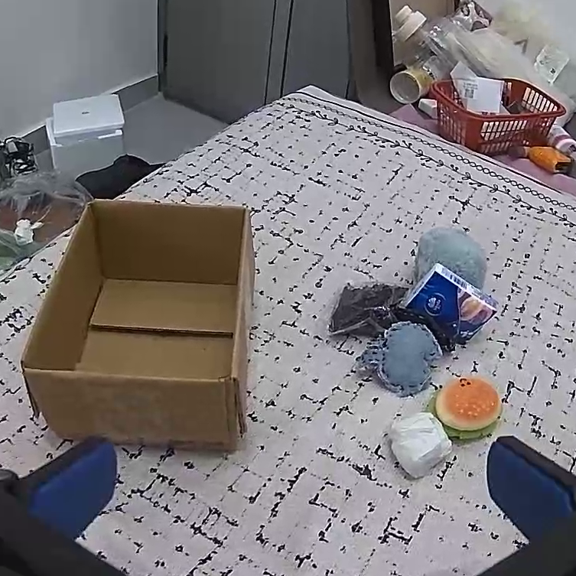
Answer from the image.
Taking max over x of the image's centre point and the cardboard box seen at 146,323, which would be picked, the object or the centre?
the centre
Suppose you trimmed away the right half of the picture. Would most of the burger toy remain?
no
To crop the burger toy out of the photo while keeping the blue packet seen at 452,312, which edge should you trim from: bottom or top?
bottom
